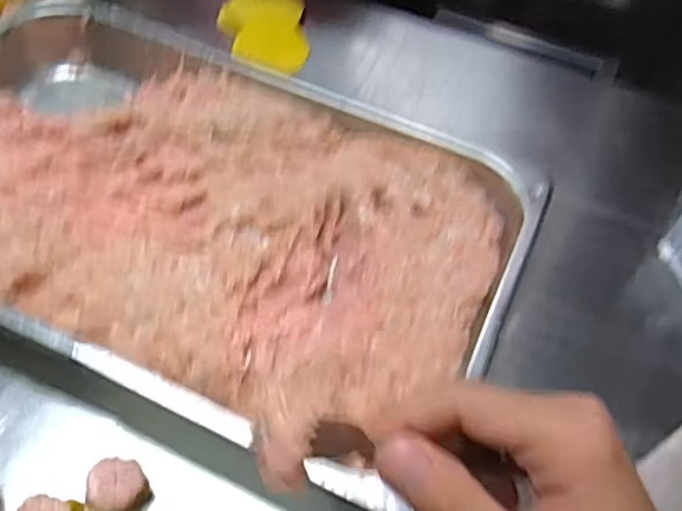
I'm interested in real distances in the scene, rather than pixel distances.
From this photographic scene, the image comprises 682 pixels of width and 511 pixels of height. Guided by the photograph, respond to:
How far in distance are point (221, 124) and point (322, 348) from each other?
0.800 feet

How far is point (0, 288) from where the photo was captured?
1.588 feet

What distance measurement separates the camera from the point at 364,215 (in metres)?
0.570

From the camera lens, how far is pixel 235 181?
1.880ft

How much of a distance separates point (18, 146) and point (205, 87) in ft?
0.566

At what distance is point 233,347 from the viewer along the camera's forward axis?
0.466 m

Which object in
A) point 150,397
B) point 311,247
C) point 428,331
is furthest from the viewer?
point 311,247

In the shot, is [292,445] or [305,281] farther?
[305,281]

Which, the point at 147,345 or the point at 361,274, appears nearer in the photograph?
the point at 147,345

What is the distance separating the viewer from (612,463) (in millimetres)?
227

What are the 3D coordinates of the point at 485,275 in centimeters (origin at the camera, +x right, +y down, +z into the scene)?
(11.0, 1.5, 52.7)

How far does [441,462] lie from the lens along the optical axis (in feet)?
0.778

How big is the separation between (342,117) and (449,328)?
0.230 metres

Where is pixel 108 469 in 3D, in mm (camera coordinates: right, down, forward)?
(-149, 137, 433)

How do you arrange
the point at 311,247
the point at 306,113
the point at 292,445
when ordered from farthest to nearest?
the point at 306,113
the point at 311,247
the point at 292,445

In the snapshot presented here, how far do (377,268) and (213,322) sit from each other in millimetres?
144

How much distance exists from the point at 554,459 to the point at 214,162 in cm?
43.0

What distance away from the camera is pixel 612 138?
3.988ft

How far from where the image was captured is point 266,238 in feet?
1.794

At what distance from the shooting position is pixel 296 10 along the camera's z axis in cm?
78.0

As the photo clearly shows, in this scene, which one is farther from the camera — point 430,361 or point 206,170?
point 206,170

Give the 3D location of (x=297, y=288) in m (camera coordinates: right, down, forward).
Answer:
(-0.034, 0.026, 0.533)

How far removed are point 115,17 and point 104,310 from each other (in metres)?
0.327
